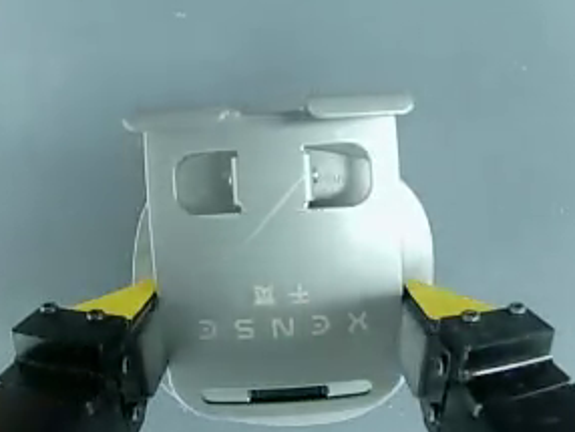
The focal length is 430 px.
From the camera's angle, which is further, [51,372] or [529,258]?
[529,258]

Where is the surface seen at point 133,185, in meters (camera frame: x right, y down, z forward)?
(-0.081, -0.014, 0.213)

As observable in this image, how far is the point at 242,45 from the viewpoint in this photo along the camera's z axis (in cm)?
20.9

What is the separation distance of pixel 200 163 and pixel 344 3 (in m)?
0.157

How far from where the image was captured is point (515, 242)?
8.34 inches

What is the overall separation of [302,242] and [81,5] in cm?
21.1

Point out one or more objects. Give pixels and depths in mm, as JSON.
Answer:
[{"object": "silver metal phone stand", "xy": [274, 278], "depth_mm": 104}]

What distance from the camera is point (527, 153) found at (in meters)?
0.209

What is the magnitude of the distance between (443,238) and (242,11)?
163 mm

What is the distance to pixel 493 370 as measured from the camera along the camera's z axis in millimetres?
73

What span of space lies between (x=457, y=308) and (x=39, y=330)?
95 mm

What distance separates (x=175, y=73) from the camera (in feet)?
0.689

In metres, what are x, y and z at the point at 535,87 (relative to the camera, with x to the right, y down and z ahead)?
(0.146, -0.068, 0.207)

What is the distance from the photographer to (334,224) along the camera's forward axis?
102 millimetres

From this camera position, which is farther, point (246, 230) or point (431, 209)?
point (431, 209)

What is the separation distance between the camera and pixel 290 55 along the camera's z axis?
209mm

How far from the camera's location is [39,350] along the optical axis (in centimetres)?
7.7

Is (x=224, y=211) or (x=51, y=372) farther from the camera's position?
(x=224, y=211)
